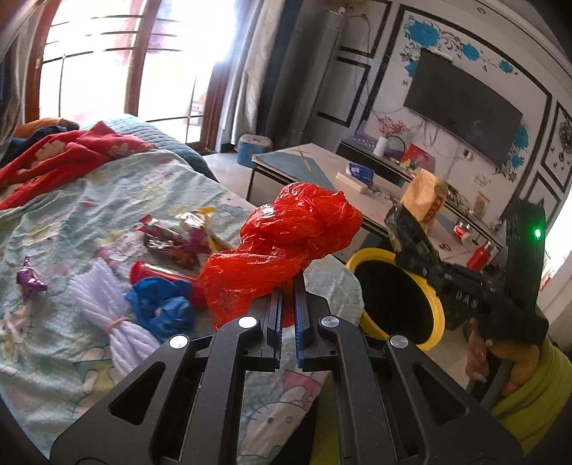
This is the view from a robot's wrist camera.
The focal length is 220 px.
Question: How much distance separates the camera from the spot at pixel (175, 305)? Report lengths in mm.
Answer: 178mm.

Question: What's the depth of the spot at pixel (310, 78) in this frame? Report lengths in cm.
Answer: 191.5cm.

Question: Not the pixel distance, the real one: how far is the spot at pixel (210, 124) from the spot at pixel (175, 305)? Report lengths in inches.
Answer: 83.5in.

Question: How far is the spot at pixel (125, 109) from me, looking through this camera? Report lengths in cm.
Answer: 111.4cm.

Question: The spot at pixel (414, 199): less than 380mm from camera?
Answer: No.

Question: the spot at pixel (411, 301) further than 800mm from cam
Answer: No.

